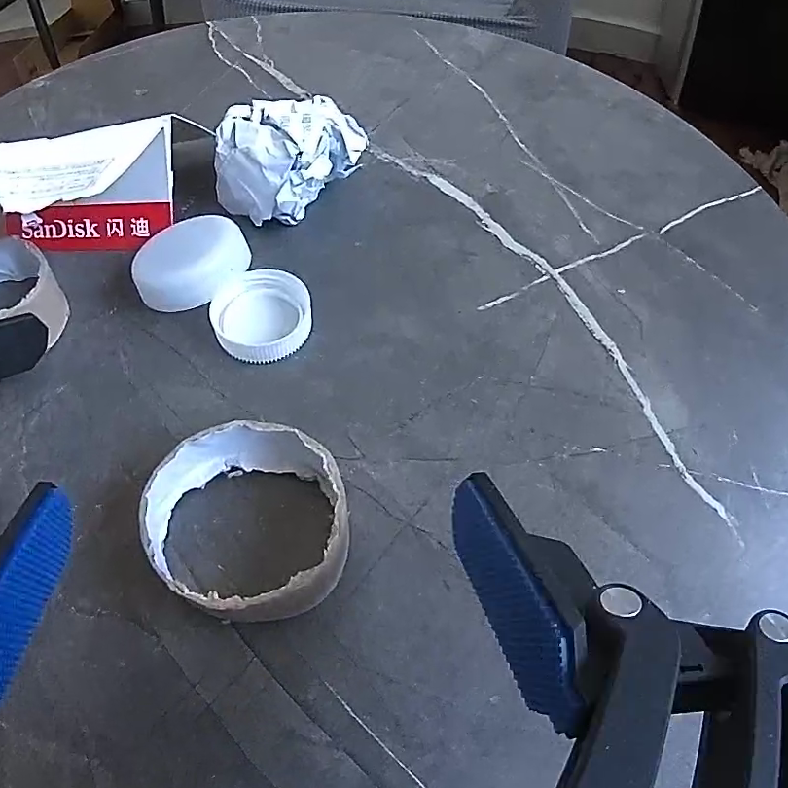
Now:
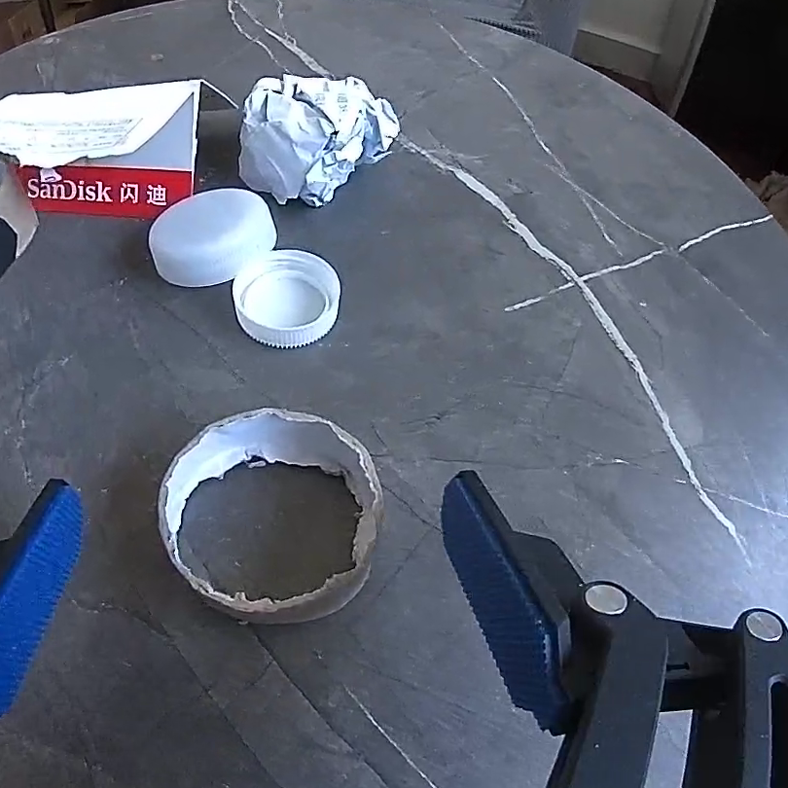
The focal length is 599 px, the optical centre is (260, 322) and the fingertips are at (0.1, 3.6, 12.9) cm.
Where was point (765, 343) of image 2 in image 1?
[755, 323]
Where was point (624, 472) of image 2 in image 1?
[603, 461]
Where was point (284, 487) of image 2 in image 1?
[263, 494]
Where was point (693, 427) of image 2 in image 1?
[677, 411]
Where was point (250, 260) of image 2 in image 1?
[225, 282]
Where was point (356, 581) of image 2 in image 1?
[328, 578]
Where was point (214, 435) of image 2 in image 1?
[191, 448]
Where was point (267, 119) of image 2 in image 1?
[236, 145]
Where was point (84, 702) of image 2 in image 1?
[83, 703]
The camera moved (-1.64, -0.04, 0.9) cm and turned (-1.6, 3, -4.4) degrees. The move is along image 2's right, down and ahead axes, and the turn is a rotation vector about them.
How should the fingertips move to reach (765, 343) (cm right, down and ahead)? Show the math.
Match in image 1: (755, 323)
Lens distortion: too large to triangulate
Depth ~ 16.4 cm
Right of the camera ~ 18.9 cm
Down from the camera ~ 0.8 cm
From the fingertips = (right, down, depth) - fingertips = (18.9, 0.8, 16.4) - (0.1, 3.6, 12.9) = (18.8, -2.8, 3.5) cm
If I closed now, would that point be between the fingertips? no
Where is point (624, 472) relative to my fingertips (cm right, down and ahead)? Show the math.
Match in image 1: (603, 461)
Lens distortion: too large to triangulate
Depth ~ 14.0 cm
Right of the camera ~ 10.1 cm
Down from the camera ~ 4.2 cm
From the fingertips = (right, down, depth) - fingertips = (10.1, 4.2, 14.0) - (0.1, 3.6, 12.9) = (10.0, 0.6, 1.1) cm
If I closed now, would that point be between the fingertips? no
